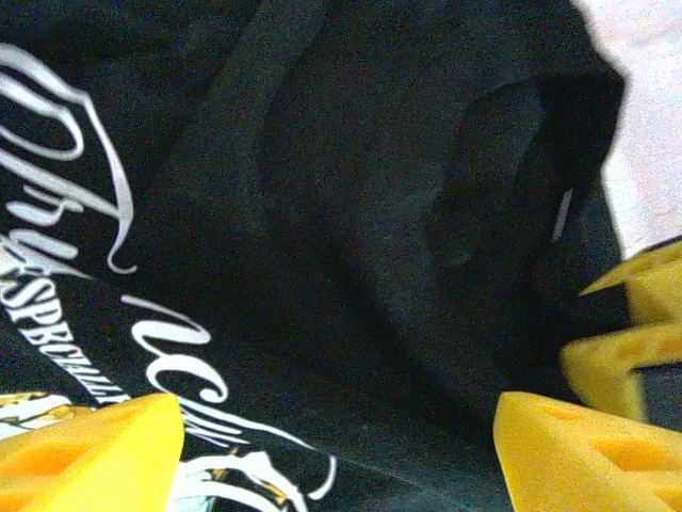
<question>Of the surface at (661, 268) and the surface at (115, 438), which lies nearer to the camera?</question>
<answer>The surface at (115, 438).</answer>
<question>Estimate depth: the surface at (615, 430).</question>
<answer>Around 71 millimeters.</answer>
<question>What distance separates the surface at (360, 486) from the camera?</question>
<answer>Around 143 millimeters.</answer>
